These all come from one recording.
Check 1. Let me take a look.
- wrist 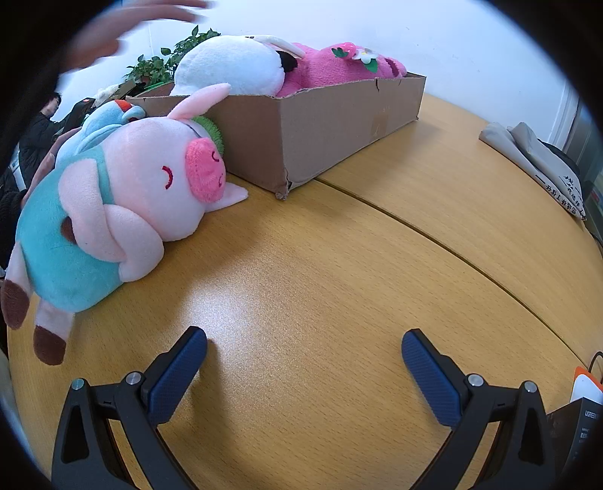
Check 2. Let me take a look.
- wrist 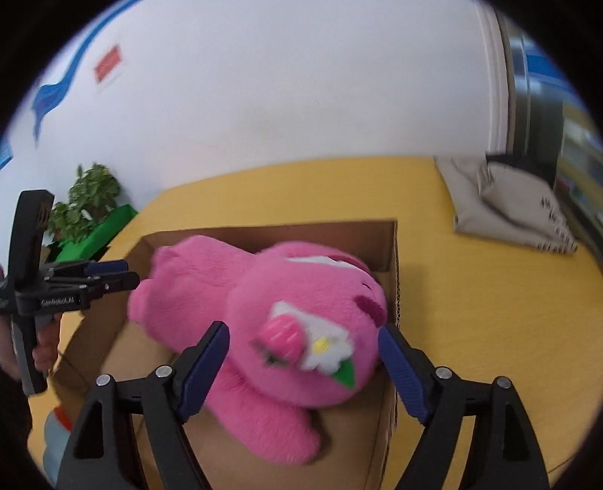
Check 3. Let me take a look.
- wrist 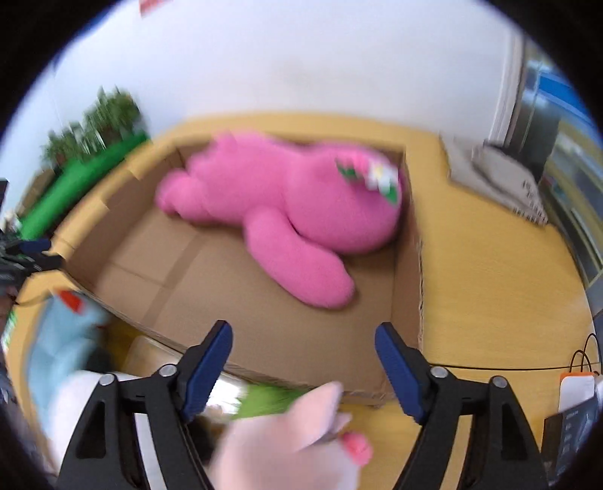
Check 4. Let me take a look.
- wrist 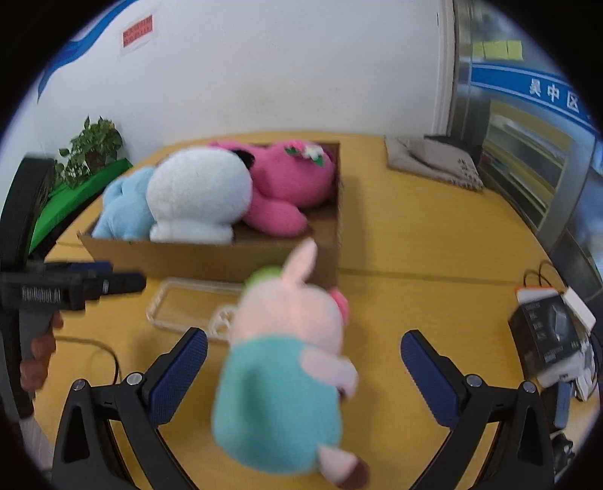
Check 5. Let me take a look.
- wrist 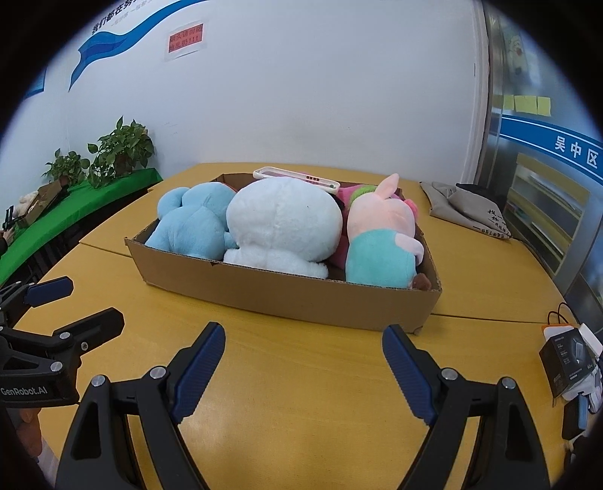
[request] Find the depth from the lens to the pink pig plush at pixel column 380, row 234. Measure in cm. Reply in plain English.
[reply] The distance between the lens and the pink pig plush at pixel column 380, row 234 is 26.1 centimeters.
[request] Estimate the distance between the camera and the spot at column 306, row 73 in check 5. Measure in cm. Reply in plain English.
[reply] In camera coordinates, the spot at column 306, row 73 in check 5 has a depth of 71.7 centimeters.
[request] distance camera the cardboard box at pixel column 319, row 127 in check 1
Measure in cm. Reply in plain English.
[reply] The range from the camera to the cardboard box at pixel column 319, row 127 in check 1 is 15.9 centimeters.
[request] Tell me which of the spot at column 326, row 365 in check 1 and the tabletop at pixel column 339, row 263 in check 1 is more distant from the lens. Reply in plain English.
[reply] Between the spot at column 326, row 365 in check 1 and the tabletop at pixel column 339, row 263 in check 1, the one lying at greater depth is the tabletop at pixel column 339, row 263 in check 1.
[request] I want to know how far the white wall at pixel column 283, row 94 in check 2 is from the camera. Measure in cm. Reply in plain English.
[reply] Along the camera's viewing axis, the white wall at pixel column 283, row 94 in check 2 is 54.3 centimeters out.
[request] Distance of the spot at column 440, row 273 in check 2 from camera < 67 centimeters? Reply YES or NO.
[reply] YES.
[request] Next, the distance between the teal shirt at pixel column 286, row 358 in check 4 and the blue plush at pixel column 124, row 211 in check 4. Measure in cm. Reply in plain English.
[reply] A string stretched from the teal shirt at pixel column 286, row 358 in check 4 to the blue plush at pixel column 124, row 211 in check 4 would measure 34.4 centimeters.
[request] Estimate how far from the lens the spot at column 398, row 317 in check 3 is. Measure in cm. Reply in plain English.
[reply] The spot at column 398, row 317 in check 3 is at a depth of 20.7 centimeters.
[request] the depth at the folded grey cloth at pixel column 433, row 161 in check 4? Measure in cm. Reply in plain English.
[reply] The camera sees the folded grey cloth at pixel column 433, row 161 in check 4 at a depth of 52.1 centimeters.
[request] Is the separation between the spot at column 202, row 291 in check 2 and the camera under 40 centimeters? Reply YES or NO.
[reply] YES.
